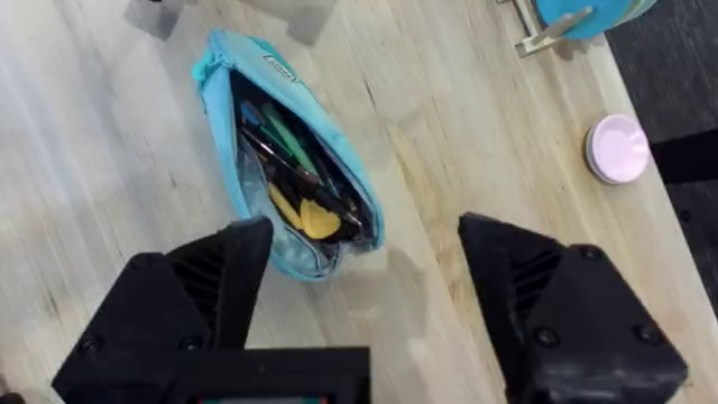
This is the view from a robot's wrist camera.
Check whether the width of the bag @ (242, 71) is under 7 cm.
No.
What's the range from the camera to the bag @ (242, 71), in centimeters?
Depth: 30.6 cm.
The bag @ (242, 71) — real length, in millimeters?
My estimate is 219 mm.
